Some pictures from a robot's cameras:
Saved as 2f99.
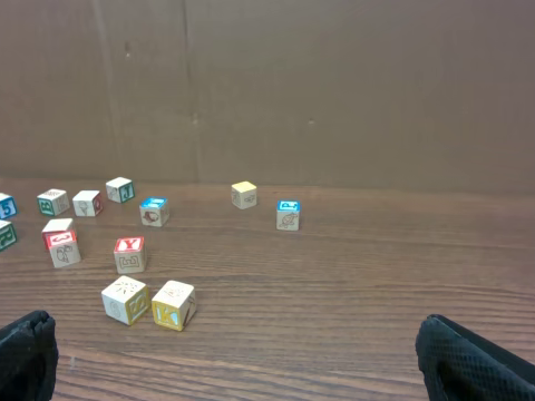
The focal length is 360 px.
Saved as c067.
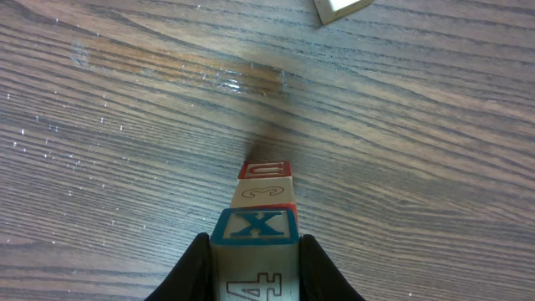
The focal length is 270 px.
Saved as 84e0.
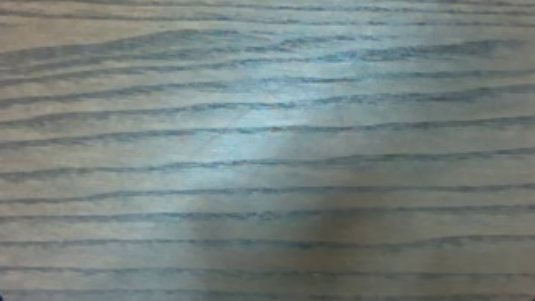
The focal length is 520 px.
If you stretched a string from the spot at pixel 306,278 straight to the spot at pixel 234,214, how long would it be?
3.4cm.
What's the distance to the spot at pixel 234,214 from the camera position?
18.5cm.
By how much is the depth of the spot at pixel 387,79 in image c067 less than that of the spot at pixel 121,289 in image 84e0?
2.9cm.
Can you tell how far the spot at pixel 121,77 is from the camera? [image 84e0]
18.9cm.
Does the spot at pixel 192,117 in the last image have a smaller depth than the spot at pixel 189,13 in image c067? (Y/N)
N.
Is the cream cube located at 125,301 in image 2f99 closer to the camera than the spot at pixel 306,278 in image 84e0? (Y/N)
N.
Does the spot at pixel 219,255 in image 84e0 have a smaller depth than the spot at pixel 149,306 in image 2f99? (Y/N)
Y.
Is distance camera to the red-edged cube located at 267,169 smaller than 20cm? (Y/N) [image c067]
Y.
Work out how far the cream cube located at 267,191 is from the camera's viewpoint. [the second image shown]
12.7cm.
